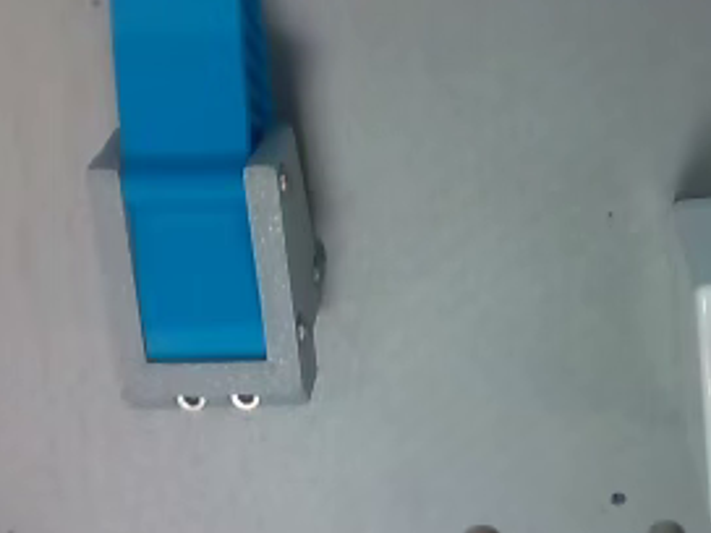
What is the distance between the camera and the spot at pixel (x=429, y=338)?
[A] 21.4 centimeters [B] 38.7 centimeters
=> B
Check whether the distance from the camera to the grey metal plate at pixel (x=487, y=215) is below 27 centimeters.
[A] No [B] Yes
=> A
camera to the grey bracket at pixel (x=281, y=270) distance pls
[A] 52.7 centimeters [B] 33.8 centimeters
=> B
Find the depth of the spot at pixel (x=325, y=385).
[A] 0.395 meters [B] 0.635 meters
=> A
